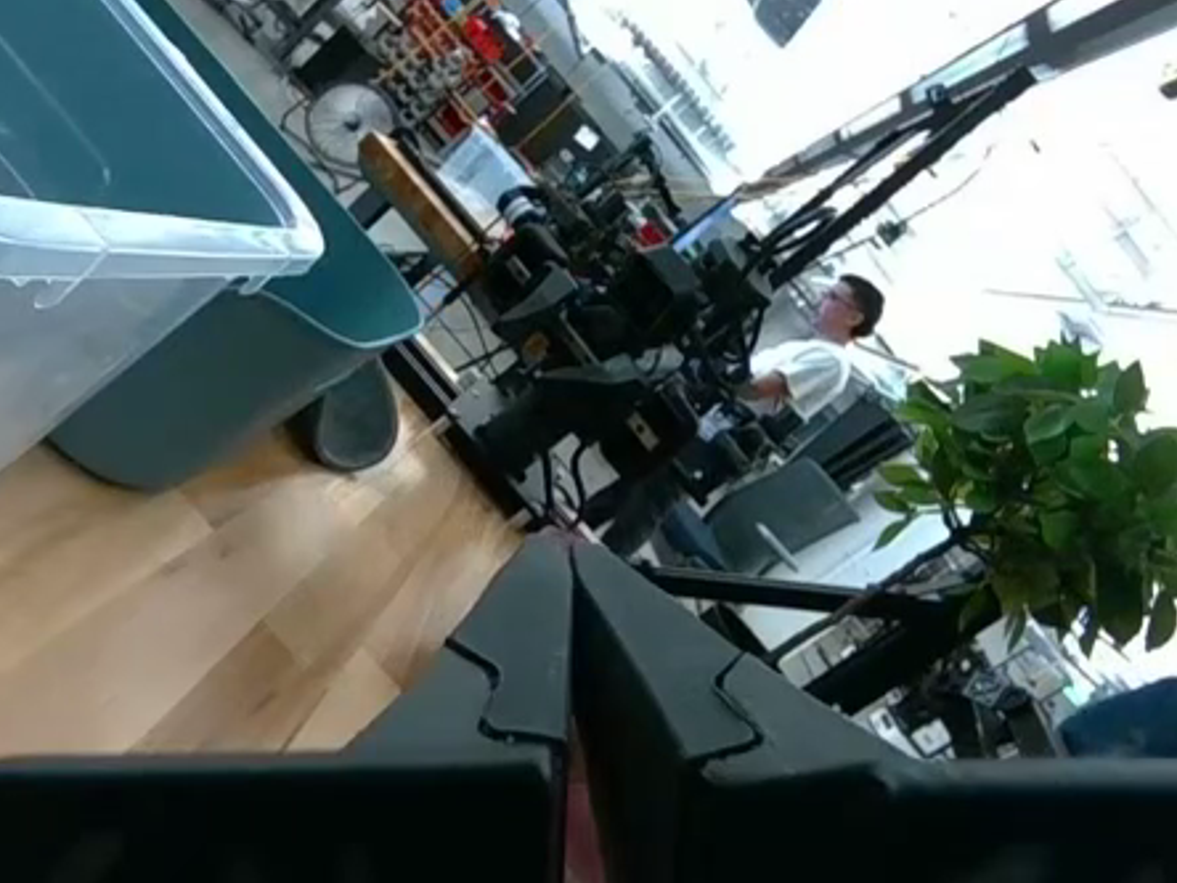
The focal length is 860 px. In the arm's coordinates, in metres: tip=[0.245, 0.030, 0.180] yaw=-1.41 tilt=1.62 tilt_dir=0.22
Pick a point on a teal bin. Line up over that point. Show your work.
Teal bin: pixel (266, 348)
Going straight down, the gripper lands: below the image
Error right in the image ≈ -0.062 m
Error up in the image ≈ 0.224 m
Image right, in the arm's axes = (cos(yaw), sin(yaw)) = (cos(-1.41), sin(-1.41)) = (0.160, -0.987)
Image up, in the arm's axes = (-sin(yaw), cos(yaw)) = (0.987, 0.160)
Move = error right × image right + error up × image up = -0.062 × (0.160, -0.987) + 0.224 × (0.987, 0.160) = (0.211, 0.097) m
Target = tip + move = (0.245, 0.030) + (0.211, 0.097) = (0.456, 0.127) m
Length of the move = √(0.211² + 0.097²) = 0.232 m
Lined up before the move (within 0.02 m)? 0.232 ≥ 0.02, so no
